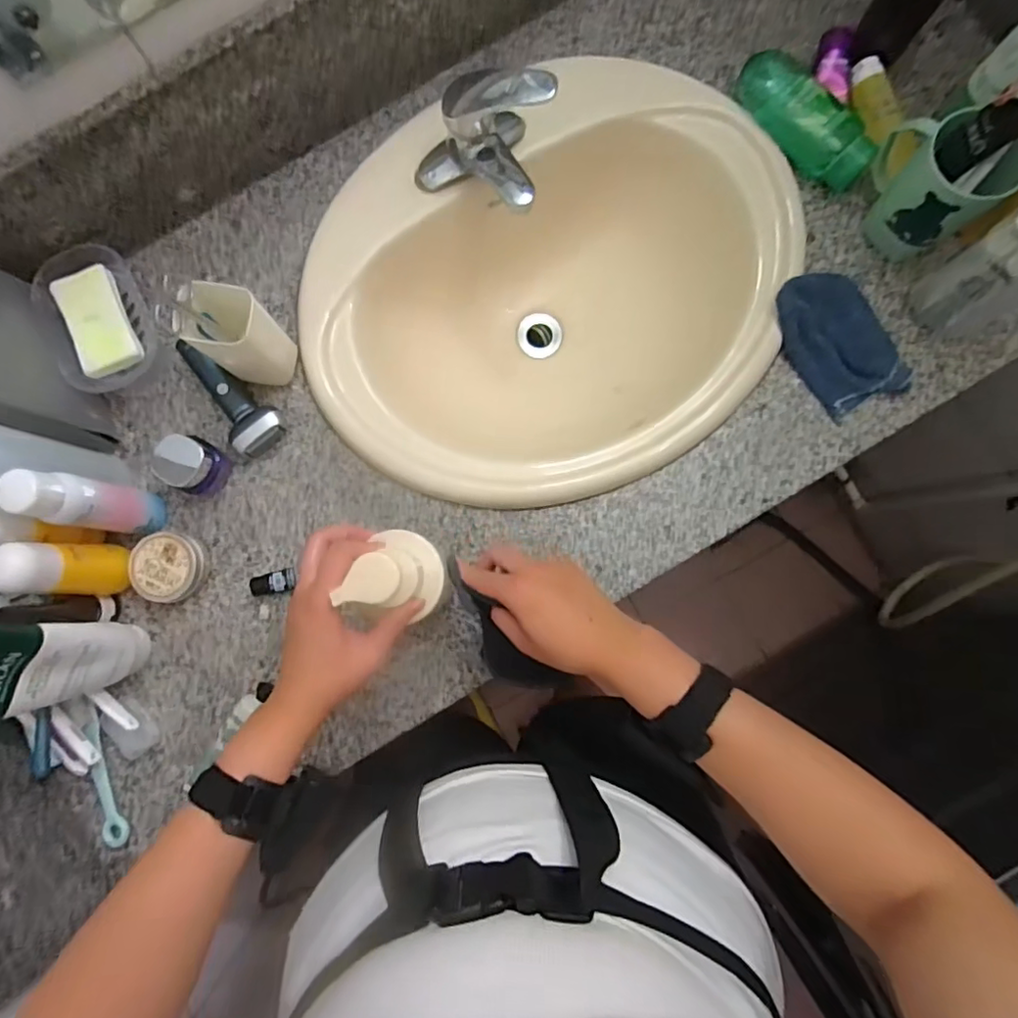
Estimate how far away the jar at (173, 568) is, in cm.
59.4
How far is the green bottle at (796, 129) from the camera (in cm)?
60.4
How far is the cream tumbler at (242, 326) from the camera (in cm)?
57.0
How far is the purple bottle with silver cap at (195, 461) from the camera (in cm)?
58.7
